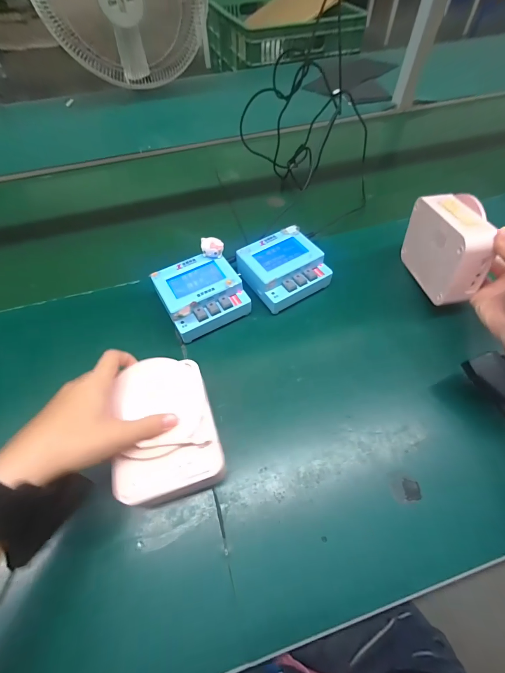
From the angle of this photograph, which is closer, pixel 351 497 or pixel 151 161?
pixel 351 497

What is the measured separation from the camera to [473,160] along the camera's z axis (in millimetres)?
661

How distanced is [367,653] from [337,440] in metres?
0.24

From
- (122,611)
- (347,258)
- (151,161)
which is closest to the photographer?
(122,611)

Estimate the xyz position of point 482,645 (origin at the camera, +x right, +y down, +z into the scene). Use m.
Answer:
(0.282, 0.379, 0.374)

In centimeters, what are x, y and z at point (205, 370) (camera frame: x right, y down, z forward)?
(-5.9, 4.3, 38.3)

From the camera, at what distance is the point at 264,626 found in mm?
255

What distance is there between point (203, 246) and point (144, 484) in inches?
11.31

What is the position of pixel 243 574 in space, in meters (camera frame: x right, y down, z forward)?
(-0.008, 0.212, 0.271)

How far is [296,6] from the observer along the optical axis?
1224 millimetres

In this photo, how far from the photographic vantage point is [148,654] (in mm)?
257

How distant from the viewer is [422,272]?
16.60 inches

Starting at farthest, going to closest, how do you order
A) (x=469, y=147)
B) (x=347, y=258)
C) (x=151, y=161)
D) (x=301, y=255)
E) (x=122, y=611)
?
(x=151, y=161), (x=469, y=147), (x=347, y=258), (x=301, y=255), (x=122, y=611)

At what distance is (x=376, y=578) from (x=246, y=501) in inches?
5.15

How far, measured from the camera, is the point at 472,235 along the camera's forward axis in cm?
33.9

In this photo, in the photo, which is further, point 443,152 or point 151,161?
point 151,161

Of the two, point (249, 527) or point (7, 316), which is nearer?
point (249, 527)

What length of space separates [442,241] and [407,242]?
82 millimetres

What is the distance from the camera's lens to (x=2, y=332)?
1.394 ft

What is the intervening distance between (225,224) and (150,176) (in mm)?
391

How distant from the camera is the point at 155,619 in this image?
26.7 cm

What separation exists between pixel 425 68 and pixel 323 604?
1.24 metres

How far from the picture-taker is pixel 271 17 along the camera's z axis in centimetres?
127.3
